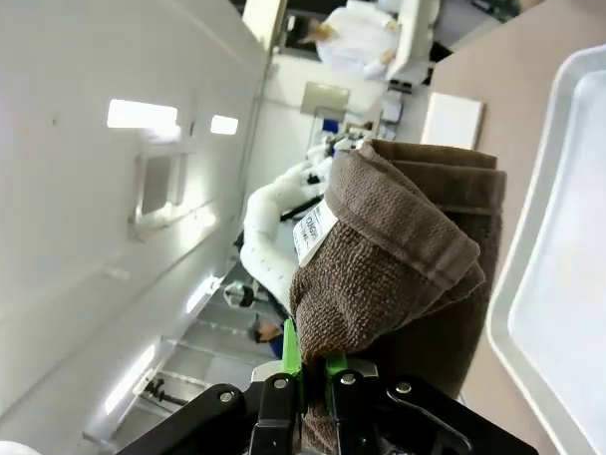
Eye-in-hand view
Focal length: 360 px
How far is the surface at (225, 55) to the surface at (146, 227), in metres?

Approximately 2.315 m

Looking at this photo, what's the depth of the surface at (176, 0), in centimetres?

Approximately 255.6 cm

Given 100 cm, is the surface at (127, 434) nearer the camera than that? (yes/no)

No

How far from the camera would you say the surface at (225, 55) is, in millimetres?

Approximately 3994 mm

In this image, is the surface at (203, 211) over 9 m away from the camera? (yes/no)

No

